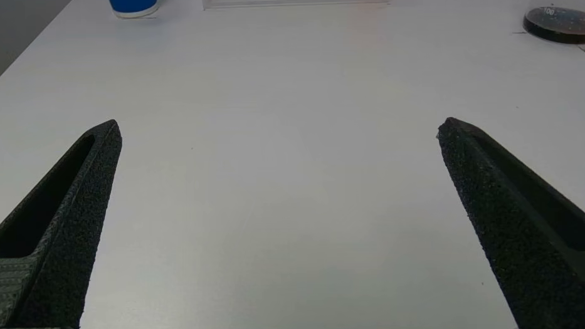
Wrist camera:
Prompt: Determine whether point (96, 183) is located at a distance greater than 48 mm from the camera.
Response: yes

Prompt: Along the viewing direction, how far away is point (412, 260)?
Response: 253 mm

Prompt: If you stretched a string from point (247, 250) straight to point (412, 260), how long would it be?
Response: 100 mm

